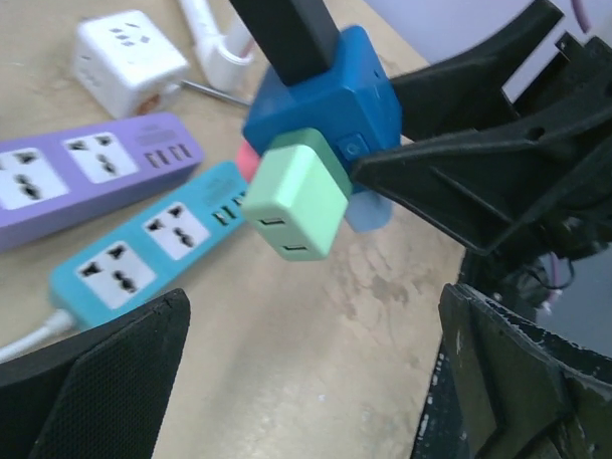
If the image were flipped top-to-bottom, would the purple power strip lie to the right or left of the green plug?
left
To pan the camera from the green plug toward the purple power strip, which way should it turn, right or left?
left
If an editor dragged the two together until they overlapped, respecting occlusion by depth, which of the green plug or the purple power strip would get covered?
the purple power strip
